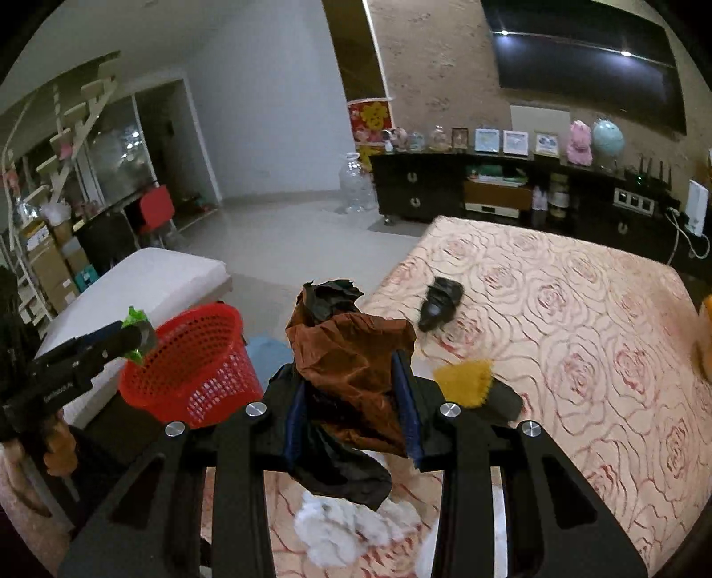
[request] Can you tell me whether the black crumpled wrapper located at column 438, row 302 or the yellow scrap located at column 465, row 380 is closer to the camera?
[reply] That's the yellow scrap.
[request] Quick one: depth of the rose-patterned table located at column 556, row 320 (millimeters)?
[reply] Its depth is about 304 mm.
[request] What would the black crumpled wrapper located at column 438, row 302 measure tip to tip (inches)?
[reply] It measures roughly 2.8 in.
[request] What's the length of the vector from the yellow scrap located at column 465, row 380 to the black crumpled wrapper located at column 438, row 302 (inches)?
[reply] 5.5 in or so.
